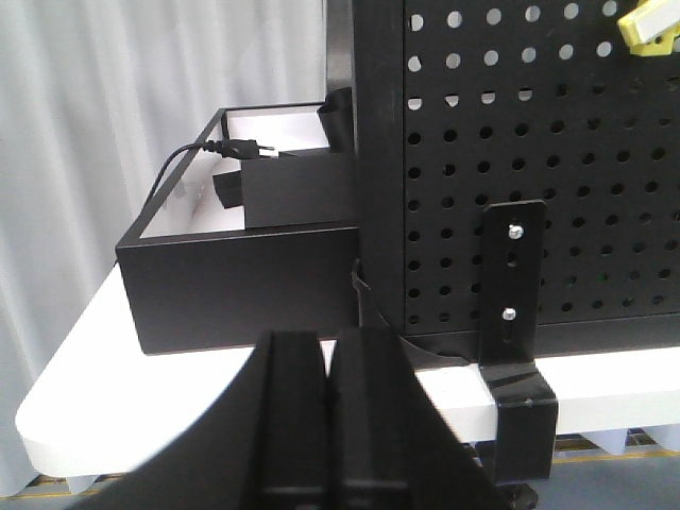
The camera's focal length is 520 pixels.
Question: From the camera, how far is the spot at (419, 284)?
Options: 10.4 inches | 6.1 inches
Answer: 10.4 inches

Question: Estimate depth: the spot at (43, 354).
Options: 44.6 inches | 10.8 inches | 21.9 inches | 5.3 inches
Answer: 44.6 inches

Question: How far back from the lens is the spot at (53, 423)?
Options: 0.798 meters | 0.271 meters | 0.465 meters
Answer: 0.271 meters

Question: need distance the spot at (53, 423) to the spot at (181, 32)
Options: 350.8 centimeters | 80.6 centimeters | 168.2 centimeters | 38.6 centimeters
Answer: 80.6 centimeters

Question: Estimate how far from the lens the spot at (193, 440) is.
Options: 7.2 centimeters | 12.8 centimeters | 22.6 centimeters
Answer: 7.2 centimeters

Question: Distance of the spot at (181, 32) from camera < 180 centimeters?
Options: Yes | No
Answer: Yes

